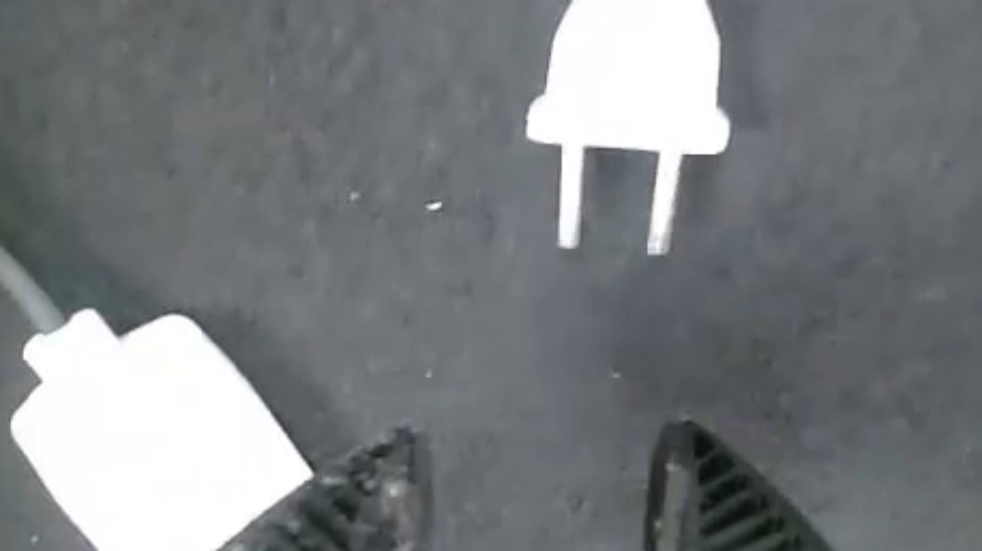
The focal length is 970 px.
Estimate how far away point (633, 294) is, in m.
0.144
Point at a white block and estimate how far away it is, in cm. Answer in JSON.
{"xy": [157, 451], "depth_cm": 14.7}
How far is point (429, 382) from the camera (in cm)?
15.3
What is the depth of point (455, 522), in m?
0.168
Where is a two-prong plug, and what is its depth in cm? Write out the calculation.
Location: (637, 43)
Edges: (554, 41), (719, 41)
Size in the image = 719 - 554 = 165 px
Physical size ≈ 2.1 cm
Distance = focal length × physical size / size in the image = 970 × 2.1 / 165 = 12.3 cm
